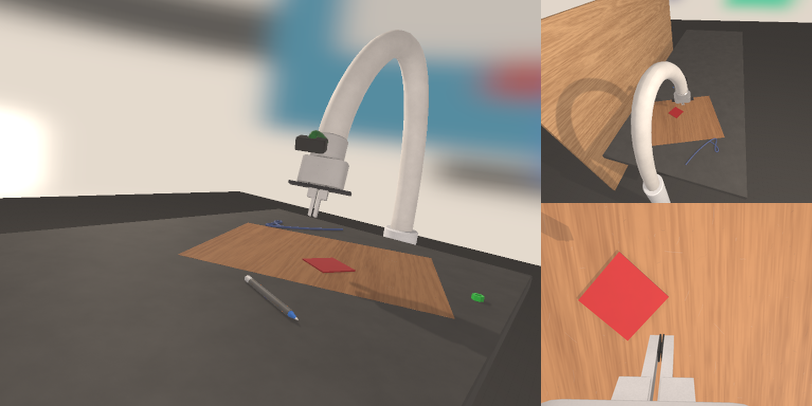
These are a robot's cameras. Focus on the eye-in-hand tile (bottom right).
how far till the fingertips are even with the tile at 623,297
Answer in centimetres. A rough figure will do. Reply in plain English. The remaining forward travel before the fingers are even with the tile at 623,297 is 8 cm.
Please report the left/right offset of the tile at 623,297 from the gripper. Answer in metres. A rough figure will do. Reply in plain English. Taken left-right from the claw, the tile at 623,297 is located 0.05 m left.
